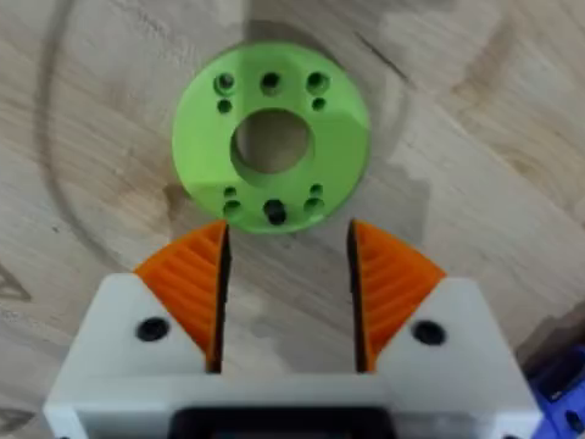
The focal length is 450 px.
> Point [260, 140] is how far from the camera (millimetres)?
Maybe 213 mm.
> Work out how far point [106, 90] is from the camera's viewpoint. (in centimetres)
Approximately 19.7 cm.
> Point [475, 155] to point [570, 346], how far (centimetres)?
My estimate is 15.0 cm.
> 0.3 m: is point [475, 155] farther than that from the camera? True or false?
False
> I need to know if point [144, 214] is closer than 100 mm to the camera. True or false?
False
